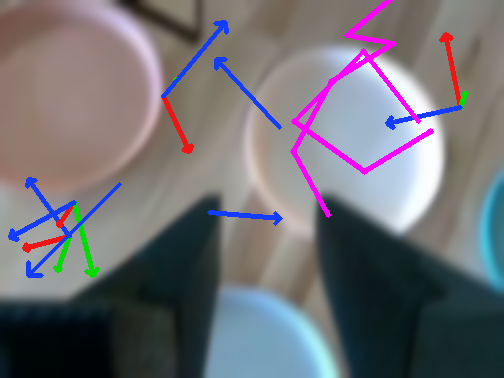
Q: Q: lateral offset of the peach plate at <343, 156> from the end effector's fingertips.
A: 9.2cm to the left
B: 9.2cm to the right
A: B
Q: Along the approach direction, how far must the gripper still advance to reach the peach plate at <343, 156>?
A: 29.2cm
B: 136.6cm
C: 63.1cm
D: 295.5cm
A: A
